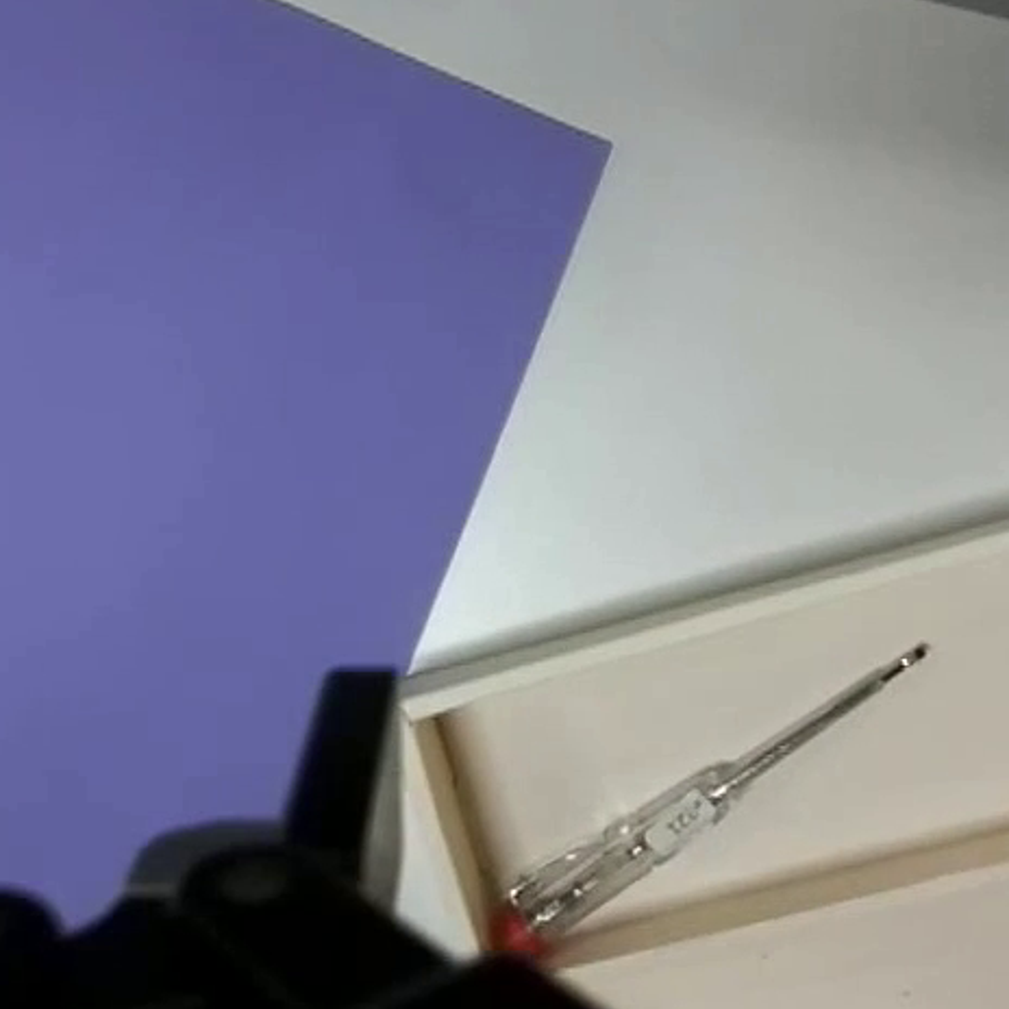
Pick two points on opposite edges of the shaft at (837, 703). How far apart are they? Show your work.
True span ≈ 7.0 cm
Edges: (714, 793), (920, 644)
Span in pixels = √((920 − 714)² + (793 − 644)²) = 254 px
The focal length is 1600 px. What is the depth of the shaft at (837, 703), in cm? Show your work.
Depth = focal length × true span ÷ span in pixels = 1600 × 7.0 ÷ 254 = 44.1 cm
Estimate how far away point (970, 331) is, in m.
0.420
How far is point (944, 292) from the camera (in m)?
0.419
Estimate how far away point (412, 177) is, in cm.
42.2
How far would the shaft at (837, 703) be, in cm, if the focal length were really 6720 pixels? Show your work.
Depth = focal length × true span ÷ span in pixels = 6720 × 7.0 ÷ 254 = 185.2 cm
